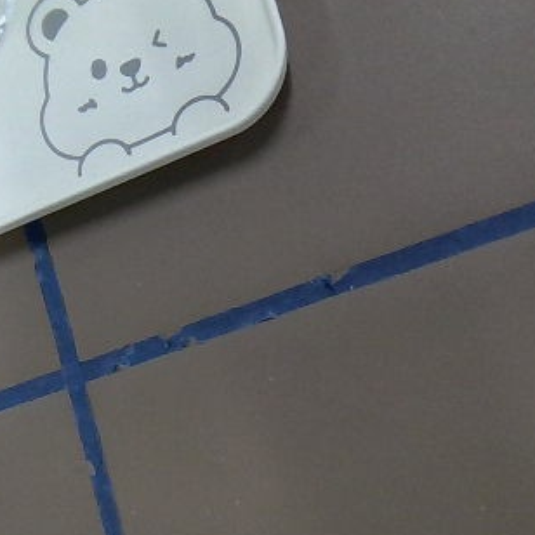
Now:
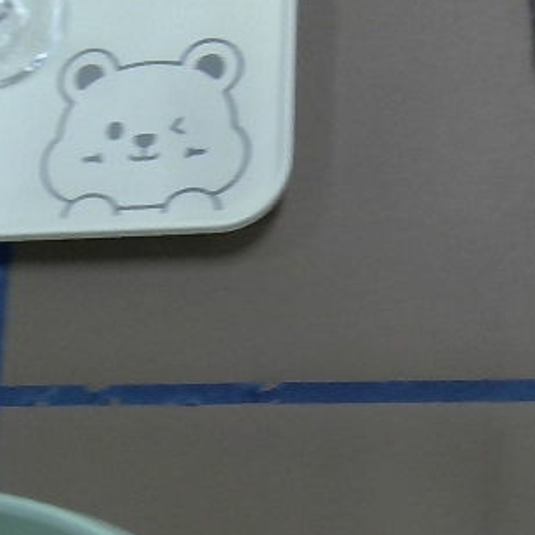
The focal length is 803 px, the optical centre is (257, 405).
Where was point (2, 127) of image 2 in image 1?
out of view
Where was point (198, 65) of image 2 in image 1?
out of view
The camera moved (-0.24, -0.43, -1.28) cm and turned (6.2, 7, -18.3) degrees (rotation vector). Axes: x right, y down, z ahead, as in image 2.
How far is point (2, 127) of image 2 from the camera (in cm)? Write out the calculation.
In image 1: out of view, so can't triangulate
Depth by eye ≈ 40.1 cm
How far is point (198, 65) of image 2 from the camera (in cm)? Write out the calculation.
In image 1: out of view, so can't triangulate
Depth by eye ≈ 39.4 cm
